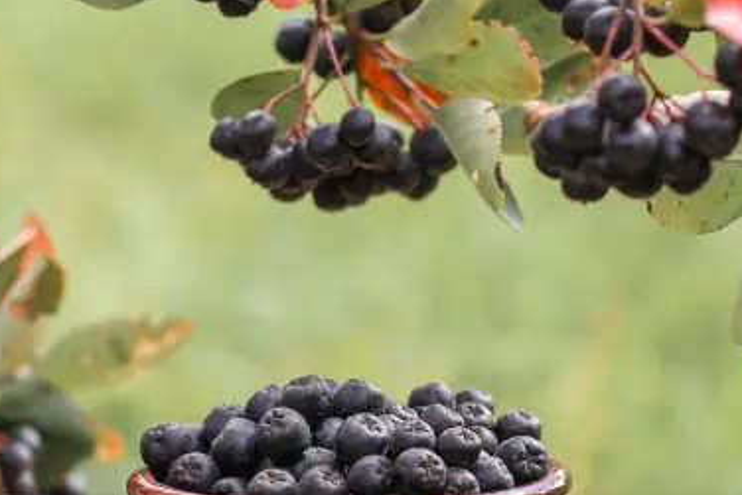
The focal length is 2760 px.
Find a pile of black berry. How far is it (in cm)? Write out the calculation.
Pixel: (348, 446)
Endpoints: (143, 450), (537, 442)
Span in the image = √((537 - 143)² + (450 - 442)²) = 394 px
Physical span ≈ 9.3 cm
Depth = focal length × physical span / span in the image = 2760 × 9.3 / 394 = 65.1 cm
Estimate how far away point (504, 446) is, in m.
0.656
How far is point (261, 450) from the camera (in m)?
0.654
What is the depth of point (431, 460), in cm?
63.2
